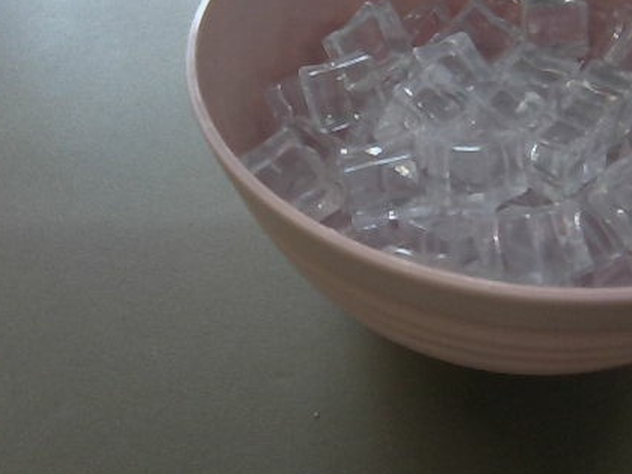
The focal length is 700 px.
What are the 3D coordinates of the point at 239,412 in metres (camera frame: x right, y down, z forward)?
(-0.025, 0.058, 0.236)

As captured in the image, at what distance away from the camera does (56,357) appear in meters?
0.259

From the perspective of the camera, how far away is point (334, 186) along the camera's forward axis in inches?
8.43

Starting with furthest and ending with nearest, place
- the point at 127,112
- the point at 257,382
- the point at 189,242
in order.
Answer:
1. the point at 127,112
2. the point at 189,242
3. the point at 257,382

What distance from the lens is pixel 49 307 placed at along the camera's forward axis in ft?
0.898

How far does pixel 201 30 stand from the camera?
0.206 m

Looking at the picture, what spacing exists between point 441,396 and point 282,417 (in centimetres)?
5.2

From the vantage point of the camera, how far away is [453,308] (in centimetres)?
14.9

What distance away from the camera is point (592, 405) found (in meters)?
0.221

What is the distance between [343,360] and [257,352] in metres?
0.031

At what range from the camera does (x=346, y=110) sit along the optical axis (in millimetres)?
237

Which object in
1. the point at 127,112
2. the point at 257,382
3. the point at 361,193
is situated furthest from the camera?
the point at 127,112

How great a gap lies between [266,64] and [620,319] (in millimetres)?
150

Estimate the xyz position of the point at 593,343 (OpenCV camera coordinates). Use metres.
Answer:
(0.061, 0.024, 0.153)

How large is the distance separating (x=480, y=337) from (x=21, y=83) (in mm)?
301

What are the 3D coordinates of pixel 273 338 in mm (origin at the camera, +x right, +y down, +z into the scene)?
(-15, 36, 252)

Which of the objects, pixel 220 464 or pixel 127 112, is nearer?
pixel 220 464

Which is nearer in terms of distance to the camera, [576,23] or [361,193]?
[361,193]

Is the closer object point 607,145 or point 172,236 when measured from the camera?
point 607,145

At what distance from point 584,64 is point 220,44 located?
0.130 metres

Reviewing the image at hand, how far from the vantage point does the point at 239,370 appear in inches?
9.69

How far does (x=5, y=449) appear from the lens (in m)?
0.238

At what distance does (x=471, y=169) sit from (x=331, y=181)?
0.142 ft
